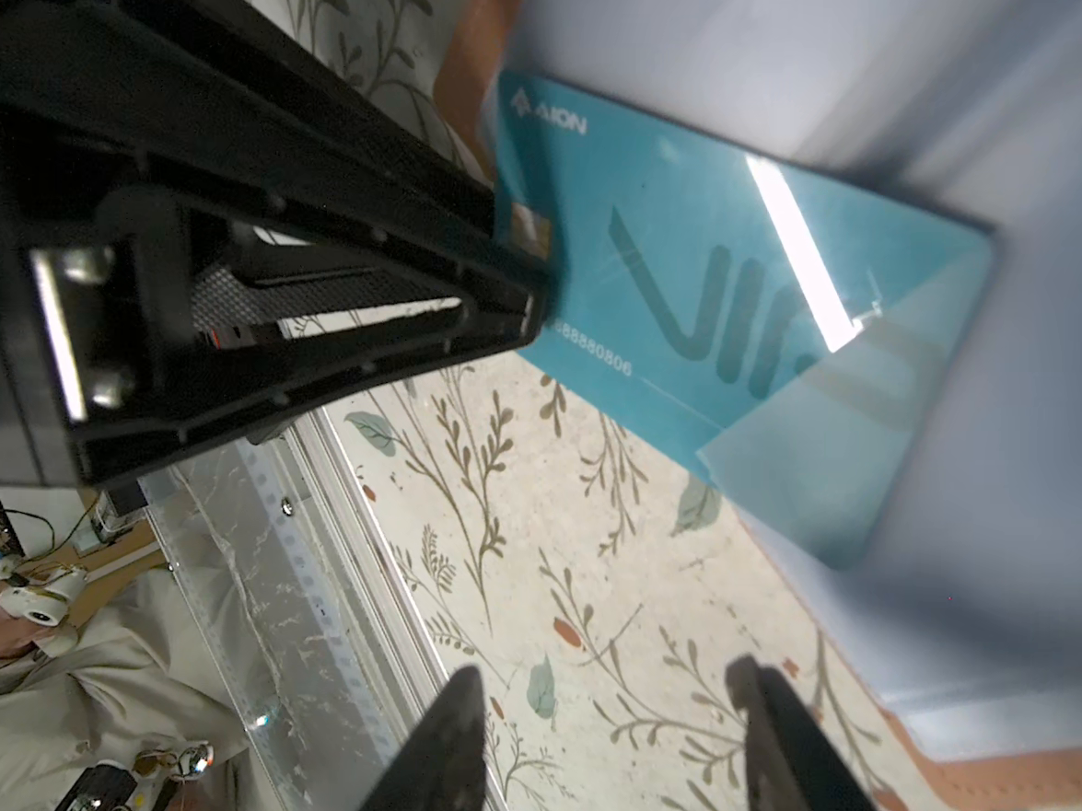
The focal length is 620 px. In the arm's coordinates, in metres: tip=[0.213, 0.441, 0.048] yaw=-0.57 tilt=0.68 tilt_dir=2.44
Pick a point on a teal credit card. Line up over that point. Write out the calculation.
Teal credit card: at (764, 301)
Spot straight below the gripper: (752, 565)
Gap right in the picture ≈ 0.002 m
Gap up in the picture ≈ 0.054 m
Picture right, in the arm's axes = (cos(yaw), sin(yaw)) = (cos(-0.57), sin(-0.57)) = (0.842, -0.540)
Picture up, in the arm's axes = (-sin(yaw), cos(yaw)) = (0.540, 0.842)
Move = gap right × picture right + gap up × picture up = 0.002 × (0.842, -0.540) + 0.054 × (0.540, 0.842) = (0.031, 0.044) m
New position = tip + move = (0.213, 0.441) + (0.031, 0.044) = (0.244, 0.485) m
Length of the move = √(0.031² + 0.044²) = 0.054 m
Lined up to begin with (within 0.02 m)? 0.054 ≥ 0.02, so no
